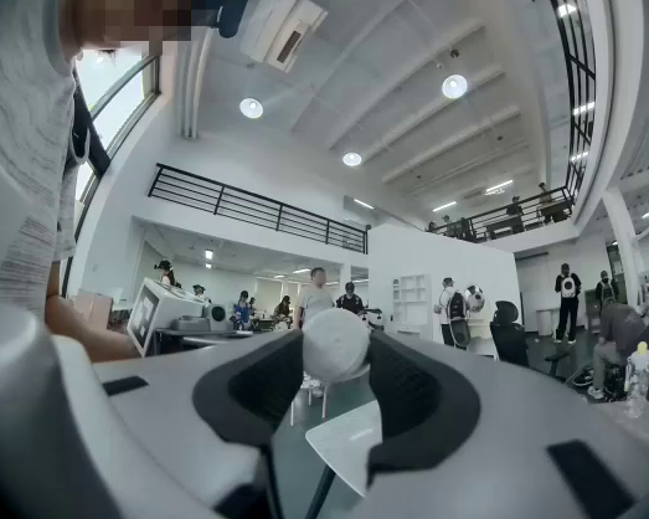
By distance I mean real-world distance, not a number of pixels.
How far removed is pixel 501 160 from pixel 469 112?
8.290 feet

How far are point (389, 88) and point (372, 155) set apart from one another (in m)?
2.558

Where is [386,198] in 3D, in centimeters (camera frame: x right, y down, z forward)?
(251.7, -249.0, 706.3)

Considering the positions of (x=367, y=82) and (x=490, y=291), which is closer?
(x=490, y=291)

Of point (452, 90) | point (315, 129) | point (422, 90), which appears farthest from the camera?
point (315, 129)

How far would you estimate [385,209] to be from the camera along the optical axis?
692.4 cm

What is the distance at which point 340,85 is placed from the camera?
3485mm

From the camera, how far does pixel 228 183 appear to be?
14.039 feet

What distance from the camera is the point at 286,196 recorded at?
5.087m

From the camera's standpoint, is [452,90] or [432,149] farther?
[432,149]

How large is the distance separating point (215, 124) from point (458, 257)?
23.245 ft

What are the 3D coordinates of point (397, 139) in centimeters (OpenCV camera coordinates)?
(231.5, -382.9, 499.1)

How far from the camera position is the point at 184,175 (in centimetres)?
360.6

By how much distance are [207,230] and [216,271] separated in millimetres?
3182

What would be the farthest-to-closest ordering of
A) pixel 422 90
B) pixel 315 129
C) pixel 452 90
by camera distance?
pixel 315 129
pixel 422 90
pixel 452 90

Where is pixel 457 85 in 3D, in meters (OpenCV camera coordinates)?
(2.372, -3.137, 2.039)

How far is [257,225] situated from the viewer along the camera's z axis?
444.3 cm

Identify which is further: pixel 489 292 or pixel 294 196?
pixel 294 196

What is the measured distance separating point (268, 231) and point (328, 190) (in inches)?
100.52

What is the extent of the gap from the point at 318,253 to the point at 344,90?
14.675 ft

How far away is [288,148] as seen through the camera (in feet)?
17.206

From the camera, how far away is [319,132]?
5.050 m

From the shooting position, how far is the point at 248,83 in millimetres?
3251
